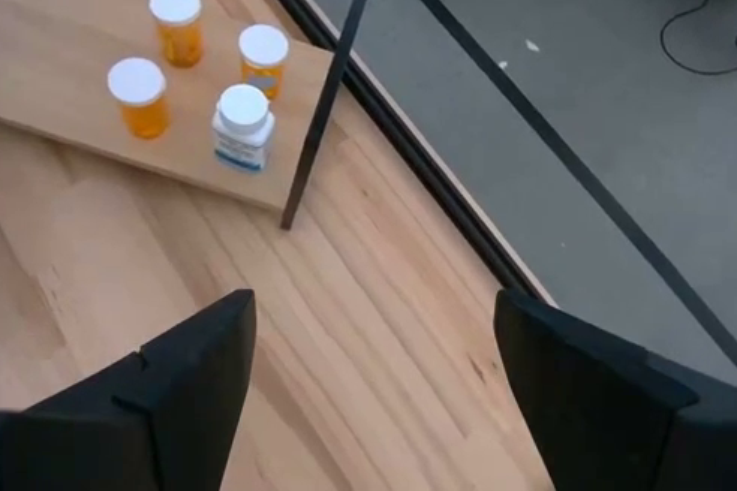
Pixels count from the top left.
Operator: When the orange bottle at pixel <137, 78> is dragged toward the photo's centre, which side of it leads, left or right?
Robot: right
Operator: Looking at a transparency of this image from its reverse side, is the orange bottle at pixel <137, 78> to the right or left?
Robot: right
